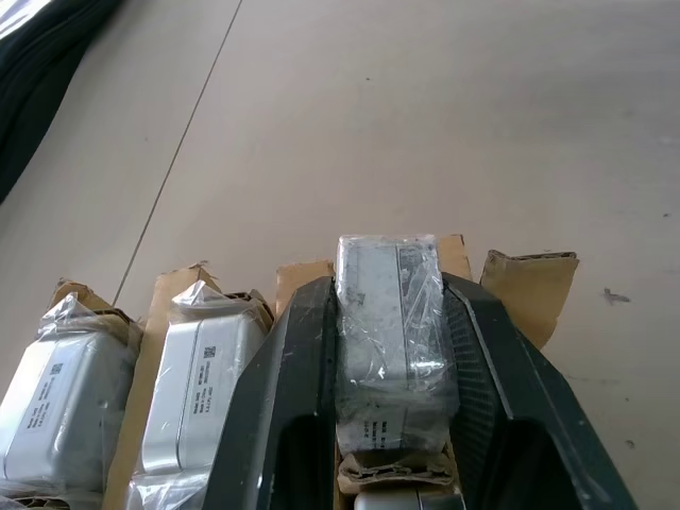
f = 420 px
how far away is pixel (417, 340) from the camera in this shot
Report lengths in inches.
Approximately 3.0 in.
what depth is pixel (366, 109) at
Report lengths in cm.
Roughly 23.6 cm.
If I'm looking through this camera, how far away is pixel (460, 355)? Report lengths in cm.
It's roughly 7.2 cm from the lens.
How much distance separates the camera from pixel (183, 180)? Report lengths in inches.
The depth is 8.9 in.
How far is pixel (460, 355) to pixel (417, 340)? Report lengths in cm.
I'd say 0.8 cm.
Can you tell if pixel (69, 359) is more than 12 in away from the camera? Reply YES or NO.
NO
